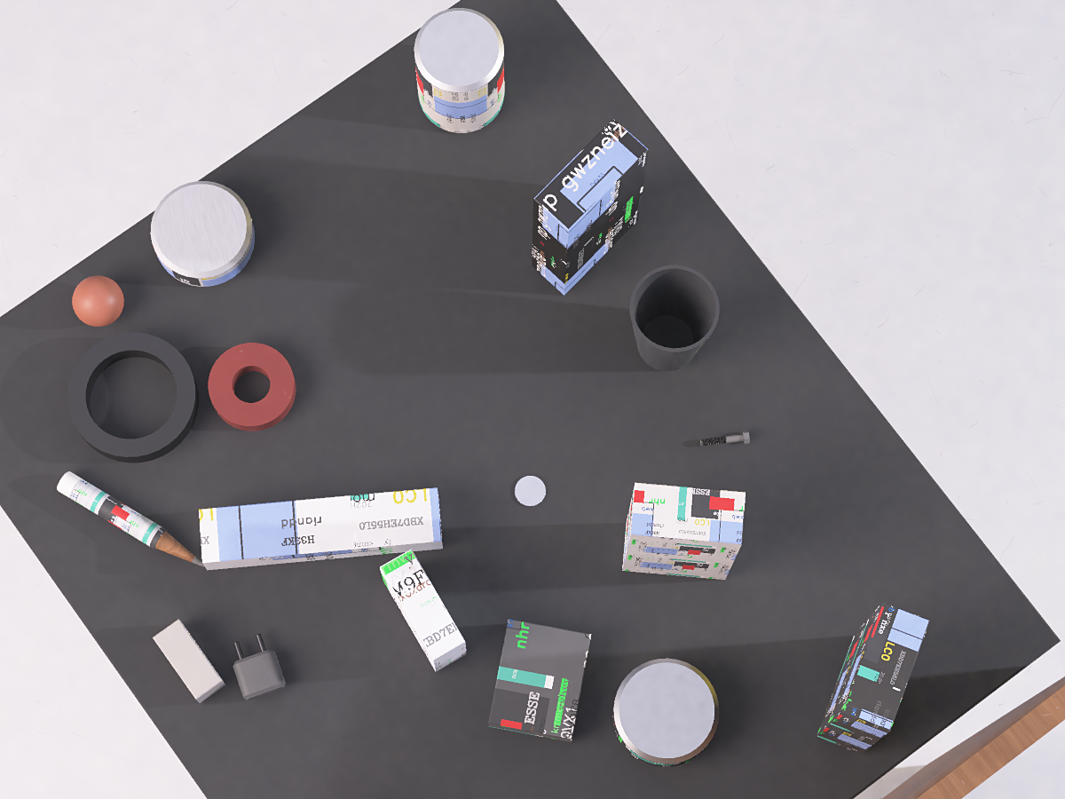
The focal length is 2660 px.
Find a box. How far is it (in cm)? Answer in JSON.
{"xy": [320, 528], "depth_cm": 216.9}
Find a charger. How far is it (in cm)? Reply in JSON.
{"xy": [258, 672], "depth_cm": 216.0}
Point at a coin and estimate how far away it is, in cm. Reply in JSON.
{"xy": [530, 491], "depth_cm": 221.3}
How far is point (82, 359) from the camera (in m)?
2.21
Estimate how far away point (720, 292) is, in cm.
225.6
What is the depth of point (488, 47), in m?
2.19
